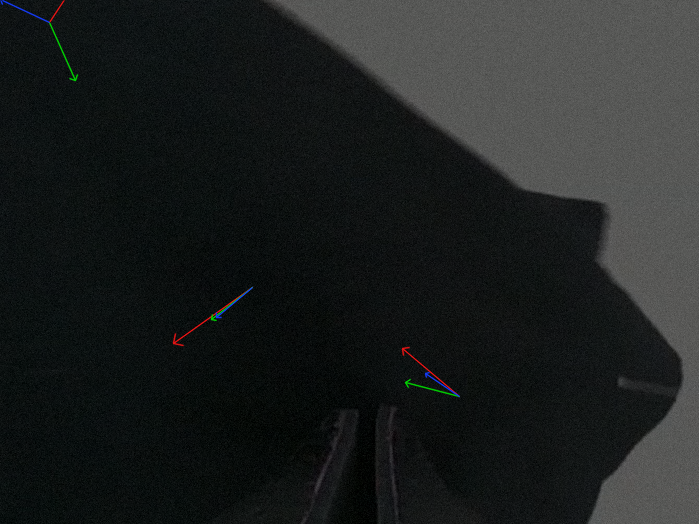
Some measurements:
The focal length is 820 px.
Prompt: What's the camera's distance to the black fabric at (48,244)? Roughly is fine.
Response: 16 centimeters

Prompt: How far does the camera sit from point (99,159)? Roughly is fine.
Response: 16 centimeters

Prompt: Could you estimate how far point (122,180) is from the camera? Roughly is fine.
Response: 16 centimeters

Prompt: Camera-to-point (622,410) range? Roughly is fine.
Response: 17 centimeters

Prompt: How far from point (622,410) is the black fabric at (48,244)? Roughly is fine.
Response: 12 centimeters

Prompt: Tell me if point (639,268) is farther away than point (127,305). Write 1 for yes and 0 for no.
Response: 1

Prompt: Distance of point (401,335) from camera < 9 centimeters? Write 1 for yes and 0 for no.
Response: 0

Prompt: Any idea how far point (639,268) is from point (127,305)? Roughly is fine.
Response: 13 centimeters

